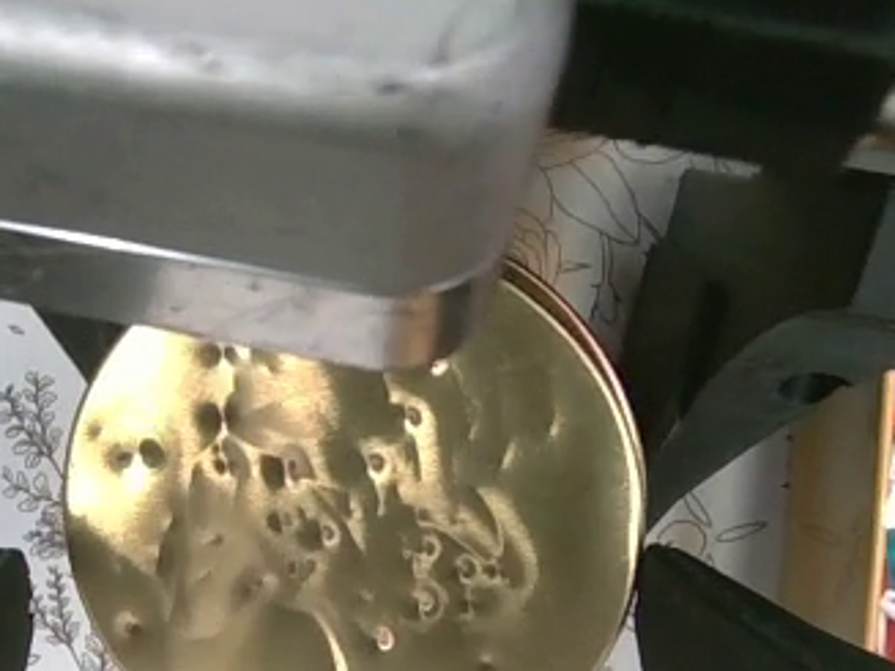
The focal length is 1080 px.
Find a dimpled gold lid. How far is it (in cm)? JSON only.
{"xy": [354, 573], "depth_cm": 15.1}
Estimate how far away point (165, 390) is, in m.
0.150
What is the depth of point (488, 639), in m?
0.151
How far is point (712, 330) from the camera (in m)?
0.148
